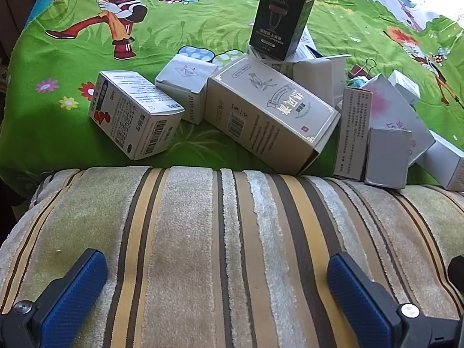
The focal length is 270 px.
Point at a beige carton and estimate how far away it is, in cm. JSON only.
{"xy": [275, 118], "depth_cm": 17.6}
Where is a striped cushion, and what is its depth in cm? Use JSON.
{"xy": [215, 326], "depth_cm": 8.2}
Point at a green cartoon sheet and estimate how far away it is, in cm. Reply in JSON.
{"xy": [122, 1], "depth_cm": 32.3}
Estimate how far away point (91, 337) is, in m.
0.077
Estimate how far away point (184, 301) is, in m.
0.090
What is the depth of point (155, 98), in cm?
18.5
